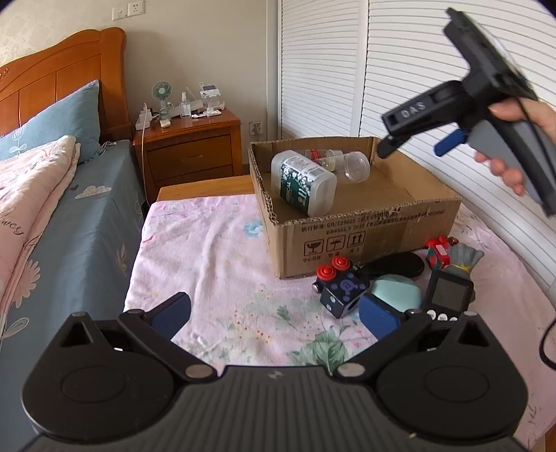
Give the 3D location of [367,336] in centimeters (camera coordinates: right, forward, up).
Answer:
(8.9, 22.2, -9.9)

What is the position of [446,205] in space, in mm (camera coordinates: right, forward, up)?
(214, 268, 34)

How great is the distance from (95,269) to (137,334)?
1.594ft

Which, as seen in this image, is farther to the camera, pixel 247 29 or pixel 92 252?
pixel 247 29

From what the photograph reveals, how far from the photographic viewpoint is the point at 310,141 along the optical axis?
1.447 feet

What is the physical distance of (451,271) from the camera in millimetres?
227

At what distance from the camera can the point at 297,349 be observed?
21.6 centimetres

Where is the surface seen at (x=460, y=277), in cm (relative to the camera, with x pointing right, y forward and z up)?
(19.2, 21.4, -4.6)

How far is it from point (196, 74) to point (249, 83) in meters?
0.322

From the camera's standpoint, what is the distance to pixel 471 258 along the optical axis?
0.709ft

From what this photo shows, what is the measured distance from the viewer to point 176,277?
0.285 m

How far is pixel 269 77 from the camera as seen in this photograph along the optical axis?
52.75 inches

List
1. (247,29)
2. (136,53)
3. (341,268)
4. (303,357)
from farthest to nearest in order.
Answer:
(247,29) > (136,53) > (341,268) > (303,357)

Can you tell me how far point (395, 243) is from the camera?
28.6 cm

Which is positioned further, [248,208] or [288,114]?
[288,114]

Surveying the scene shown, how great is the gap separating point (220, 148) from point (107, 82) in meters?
0.670

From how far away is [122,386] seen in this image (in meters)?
0.048

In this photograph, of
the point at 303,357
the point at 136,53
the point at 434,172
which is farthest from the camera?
the point at 136,53

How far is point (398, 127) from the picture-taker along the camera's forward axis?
0.606 ft

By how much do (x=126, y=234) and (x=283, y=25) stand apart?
51.74 inches

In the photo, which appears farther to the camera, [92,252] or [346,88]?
[346,88]

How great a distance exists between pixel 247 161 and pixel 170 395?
1693 mm

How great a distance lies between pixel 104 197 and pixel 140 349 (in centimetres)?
72.4
